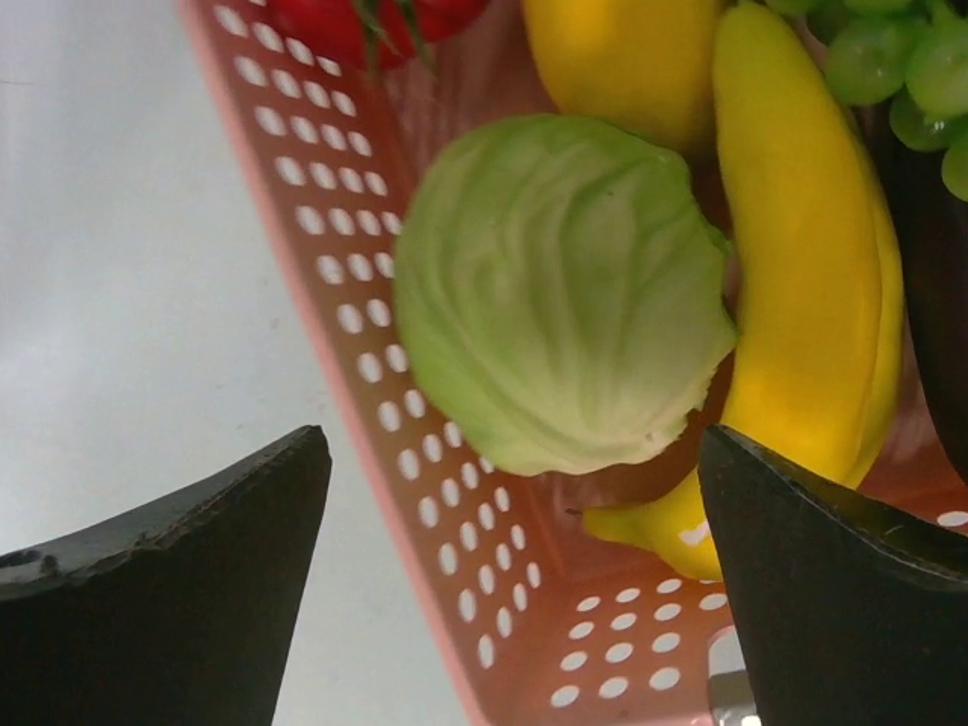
Prompt: If this photo were printed as a transparency, would the yellow banana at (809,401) appear on the left or right when viewed face-up?
1) right
2) left
Response: 1

Prompt: Placing cropped thumbnails of the pale green cabbage and the red tomato at (324,34) side by side in their original left-to-right order, which would be at the left end, the pale green cabbage or the red tomato at (324,34)?
1) the pale green cabbage
2) the red tomato
Response: 2

Prompt: If this photo were flipped left-to-right, on which side would the red tomato at (324,34) appear, right or left?
1) left
2) right
Response: 2

Prompt: Suppose I rotate this shot 90° counterclockwise to make it portrait. Will the pale green cabbage sit lower or higher in the frame than the yellow banana?
1) higher
2) lower
Response: 2

Prompt: If the image were displayed upside down on a monitor, which of the yellow banana or the red tomato at (324,34) would a viewer see further down the screen?
1) the yellow banana
2) the red tomato
Response: 2

